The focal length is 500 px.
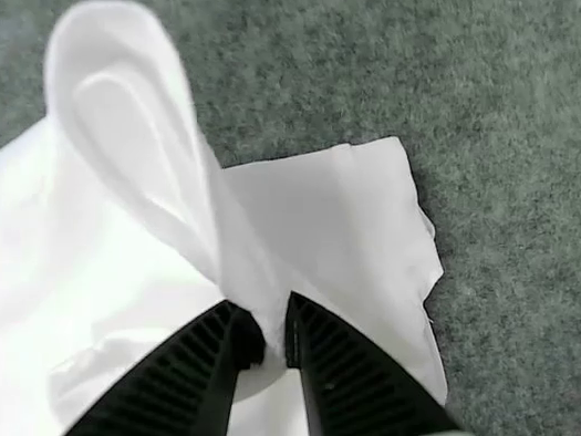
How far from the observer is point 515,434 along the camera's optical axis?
0.209 m

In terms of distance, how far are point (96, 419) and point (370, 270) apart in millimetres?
127

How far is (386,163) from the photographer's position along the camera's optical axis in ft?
0.664

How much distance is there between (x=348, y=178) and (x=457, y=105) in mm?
57

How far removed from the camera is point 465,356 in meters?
0.208

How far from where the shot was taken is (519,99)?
0.700 ft

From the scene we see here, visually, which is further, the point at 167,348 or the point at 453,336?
the point at 453,336

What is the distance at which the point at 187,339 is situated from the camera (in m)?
0.107

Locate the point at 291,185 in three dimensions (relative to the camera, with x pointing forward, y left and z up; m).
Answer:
(0.195, 0.000, 0.013)

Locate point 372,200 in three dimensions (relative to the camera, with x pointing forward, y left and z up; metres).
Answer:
(0.197, -0.032, 0.007)

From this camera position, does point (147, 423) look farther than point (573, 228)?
No

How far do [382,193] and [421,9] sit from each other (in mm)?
80

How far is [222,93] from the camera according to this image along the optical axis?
0.200 metres

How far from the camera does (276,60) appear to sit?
0.203 metres

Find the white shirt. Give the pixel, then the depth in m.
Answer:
[327, 205], 0.194 m

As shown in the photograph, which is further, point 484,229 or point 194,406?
point 484,229

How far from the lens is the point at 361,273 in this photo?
192 millimetres
